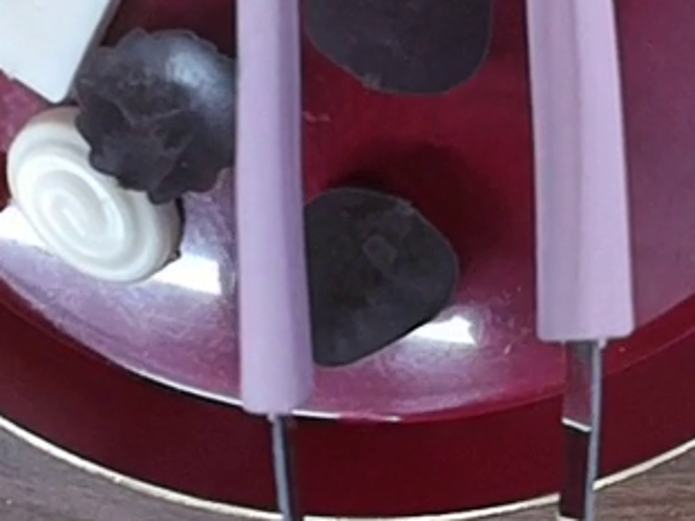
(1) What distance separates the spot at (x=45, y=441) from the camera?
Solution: 0.136 m.
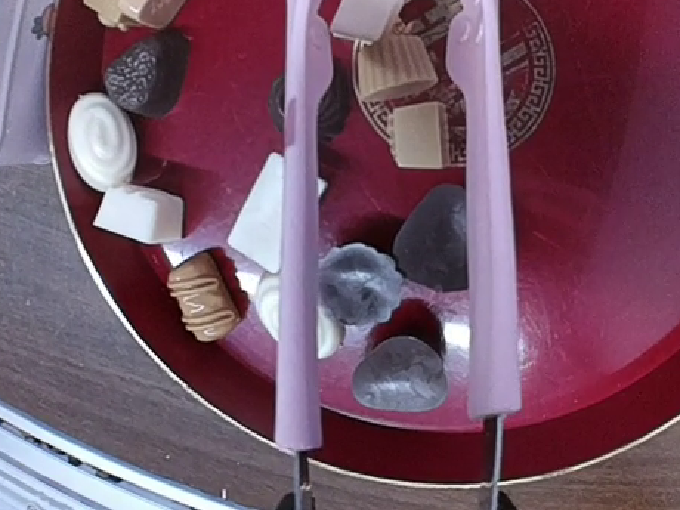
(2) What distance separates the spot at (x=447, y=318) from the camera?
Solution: 0.181 m.
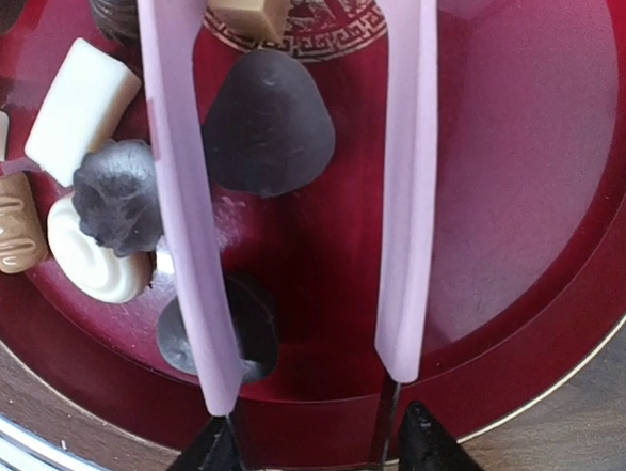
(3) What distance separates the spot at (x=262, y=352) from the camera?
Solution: 0.085 m.
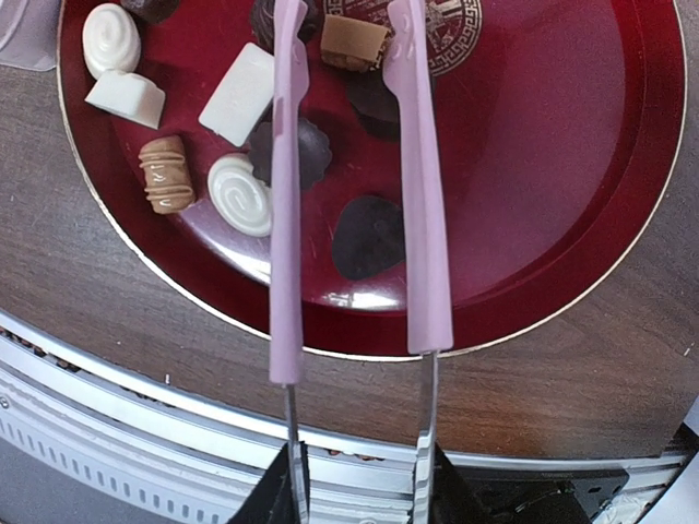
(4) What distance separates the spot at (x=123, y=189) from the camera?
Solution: 0.135 m.
